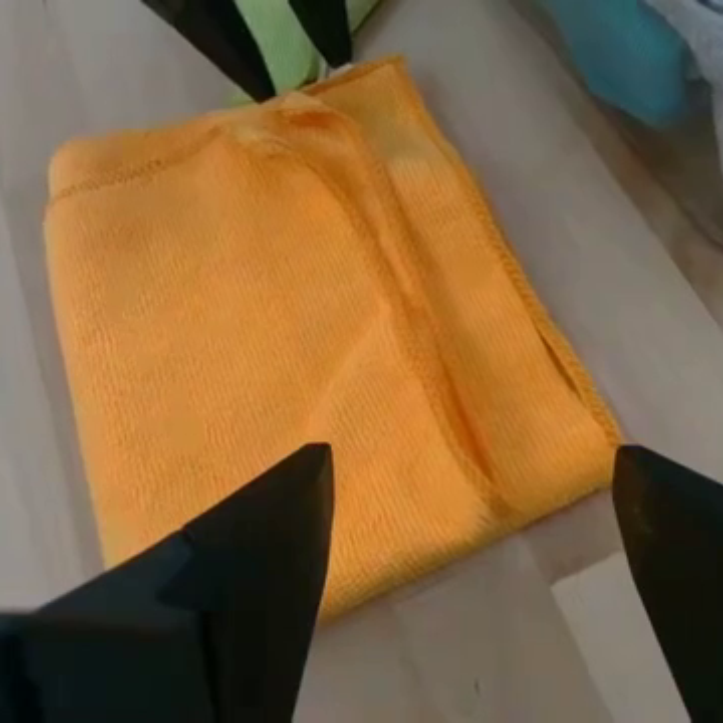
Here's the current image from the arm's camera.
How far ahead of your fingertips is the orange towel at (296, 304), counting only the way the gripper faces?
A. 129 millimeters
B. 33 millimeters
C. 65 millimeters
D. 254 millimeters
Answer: A.
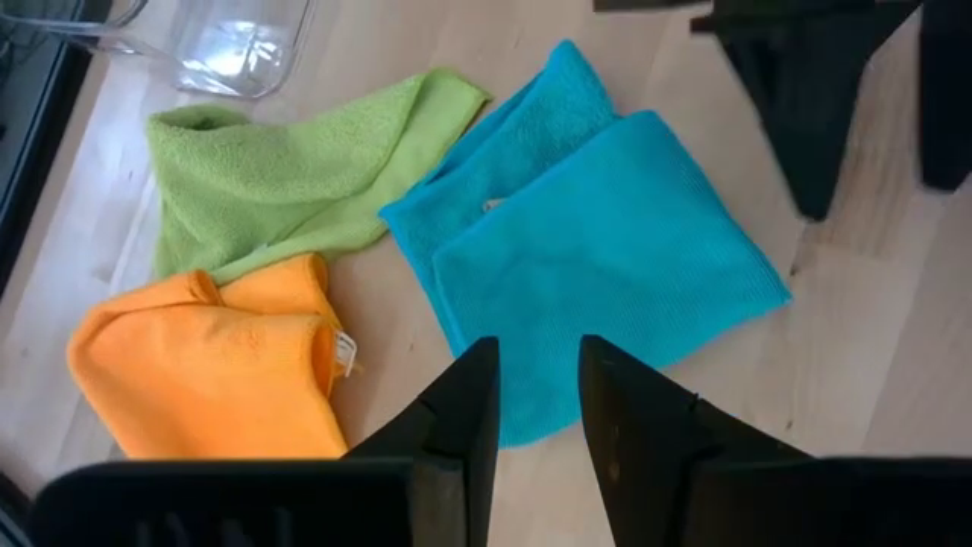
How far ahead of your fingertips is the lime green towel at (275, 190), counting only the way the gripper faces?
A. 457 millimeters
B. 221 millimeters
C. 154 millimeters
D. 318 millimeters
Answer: B.
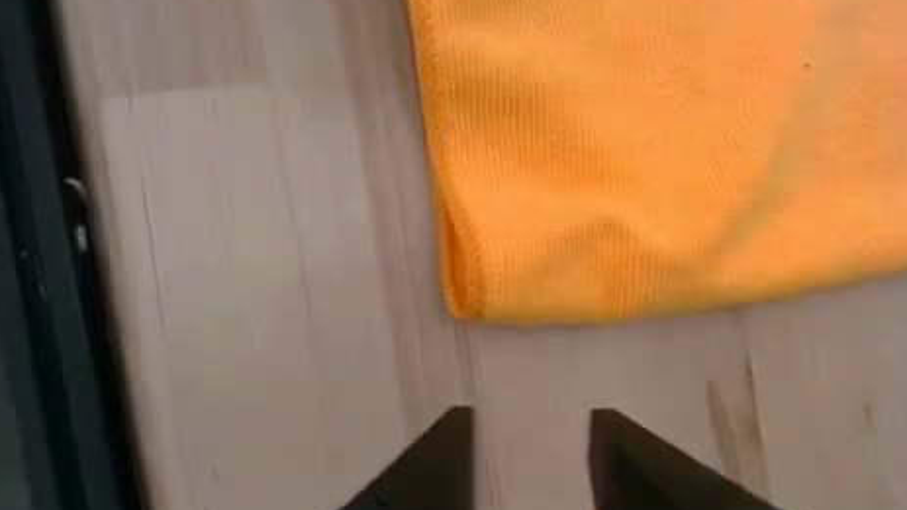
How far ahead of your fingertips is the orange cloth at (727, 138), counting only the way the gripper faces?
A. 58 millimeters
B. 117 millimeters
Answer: B.
